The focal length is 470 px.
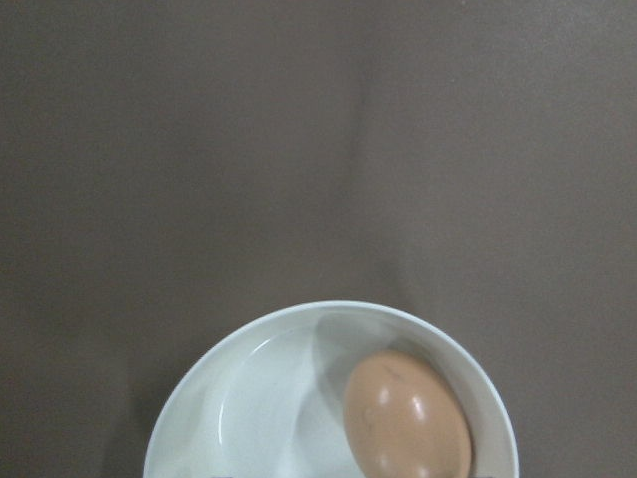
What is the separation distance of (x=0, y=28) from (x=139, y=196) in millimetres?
83

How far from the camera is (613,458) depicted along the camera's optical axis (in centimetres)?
20.3

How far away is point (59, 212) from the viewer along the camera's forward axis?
0.601ft

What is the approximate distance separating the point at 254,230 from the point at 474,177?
9.4 centimetres

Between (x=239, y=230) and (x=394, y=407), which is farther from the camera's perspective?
(x=239, y=230)

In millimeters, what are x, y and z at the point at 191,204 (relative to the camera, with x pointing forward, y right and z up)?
(187, -51, 14)

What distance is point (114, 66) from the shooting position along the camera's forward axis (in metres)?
0.182

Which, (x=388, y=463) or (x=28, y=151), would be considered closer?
(x=388, y=463)

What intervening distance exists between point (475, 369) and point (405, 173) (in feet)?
0.267

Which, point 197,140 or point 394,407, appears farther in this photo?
point 197,140

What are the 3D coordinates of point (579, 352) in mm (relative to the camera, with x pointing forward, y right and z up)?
(200, 113, -49)

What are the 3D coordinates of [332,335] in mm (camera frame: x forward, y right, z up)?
(188, 6, -39)

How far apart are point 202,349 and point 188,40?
12.3 cm

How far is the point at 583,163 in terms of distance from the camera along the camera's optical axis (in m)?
0.197

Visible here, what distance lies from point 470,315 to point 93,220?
0.159 m

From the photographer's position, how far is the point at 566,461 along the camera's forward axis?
202 millimetres

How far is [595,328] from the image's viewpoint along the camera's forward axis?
0.200 m

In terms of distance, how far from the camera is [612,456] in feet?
0.666

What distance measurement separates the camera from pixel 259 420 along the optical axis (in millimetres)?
188

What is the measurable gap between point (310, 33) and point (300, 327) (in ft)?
0.388

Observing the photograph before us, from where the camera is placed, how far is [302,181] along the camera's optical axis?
0.189 metres
